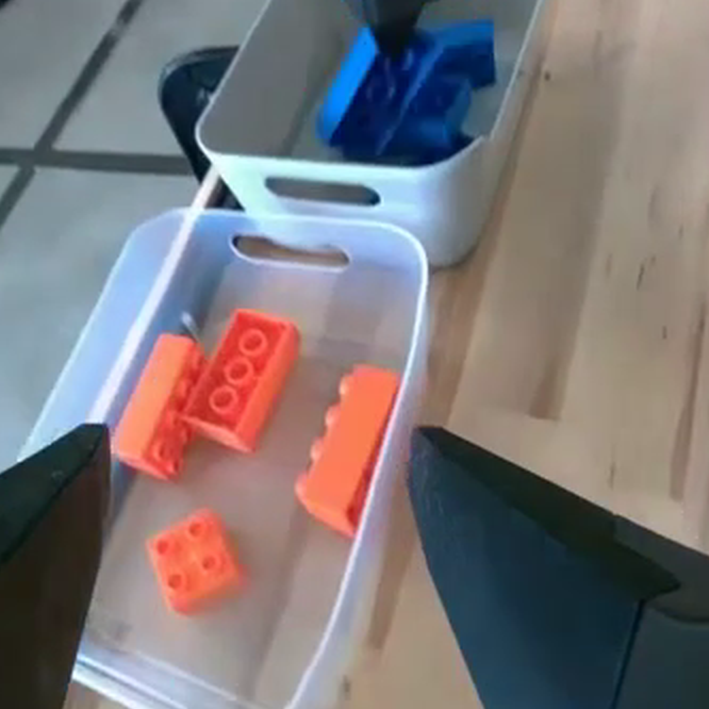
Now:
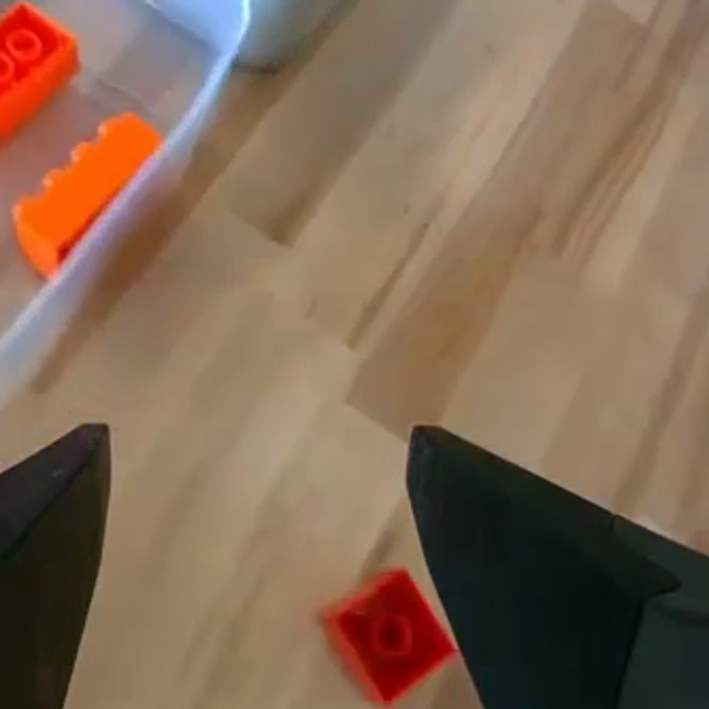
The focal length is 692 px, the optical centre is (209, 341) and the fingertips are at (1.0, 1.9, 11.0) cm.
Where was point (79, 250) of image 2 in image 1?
[366, 507]
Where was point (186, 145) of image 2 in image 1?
[420, 368]
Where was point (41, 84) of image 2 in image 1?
[278, 368]
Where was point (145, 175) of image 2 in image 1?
[397, 415]
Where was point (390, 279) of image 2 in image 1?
[686, 412]
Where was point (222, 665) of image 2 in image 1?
out of view
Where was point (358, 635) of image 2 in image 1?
out of view
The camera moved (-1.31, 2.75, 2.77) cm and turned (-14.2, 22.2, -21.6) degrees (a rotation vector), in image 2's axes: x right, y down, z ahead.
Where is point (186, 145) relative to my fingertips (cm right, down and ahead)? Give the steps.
Same point in image 1: (420, 368)
Lens distortion: small
Without the rotation = (420, 368) rotated by (14.2, -22.2, 21.6) degrees = (159, 223)
Disparity in y = 223 − 145 = 78 px
Pixels from centre = 223 − 341 = -118 px
Depth = (focal length × move down − pixels from centre × move ahead) ÷ disparity = (692 × 2.75 − (-118) × 2.77) ÷ 78 = (1903 − (-326.86)) ÷ 78 = 2229.86 ÷ 78 = 28.6 cm
Right of the camera = (x − centre x) × depth ÷ focal length = (186 − 209) × 28.6 ÷ 692 = -1.0 cm
Down from the camera = (y − centre y) × depth ÷ focal length = (145 − 341) × 28.6 ÷ 692 = -8.1 cm
From the fingertips = (right, down, depth) − fingertips = (-1.0, -8.1, 28.6) − (1.0, 1.9, 11.0) = (-2.0, -10.0, 17.6) cm
Between the fingers? no
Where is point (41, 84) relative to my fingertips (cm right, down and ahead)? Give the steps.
Same point in image 1: (278, 368)
Lens distortion: small
Without the rotation = (278, 368) rotated by (14.2, -22.2, 21.6) degrees = (26, 166)
Disparity in y = 166 − 84 = 82 px
Pixels from centre = 166 − 341 = -175 px
Depth = (focal length × move down − pixels from centre × move ahead) ÷ disparity = (692 × 2.75 − (-175) × 2.77) ÷ 82 = (1903 − (-484.75)) ÷ 82 = 2387.75 ÷ 82 = 29.1 cm
Right of the camera = (x − centre x) × depth ÷ focal length = (41 − 209) × 29.1 ÷ 692 = -7.1 cm
Down from the camera = (y − centre y) × depth ÷ focal length = (84 − 341) × 29.1 ÷ 692 = -10.8 cm
From the fingertips = (right, down, depth) − fingertips = (-7.1, -10.8, 29.1) − (1.0, 1.9, 11.0) = (-8.1, -12.7, 18.1) cm
Between the fingers? no
